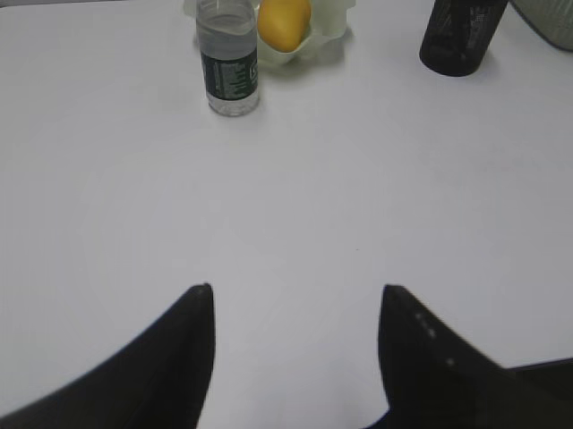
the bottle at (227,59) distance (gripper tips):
364 mm
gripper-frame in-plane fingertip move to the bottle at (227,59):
left: 63 mm, up: 45 mm
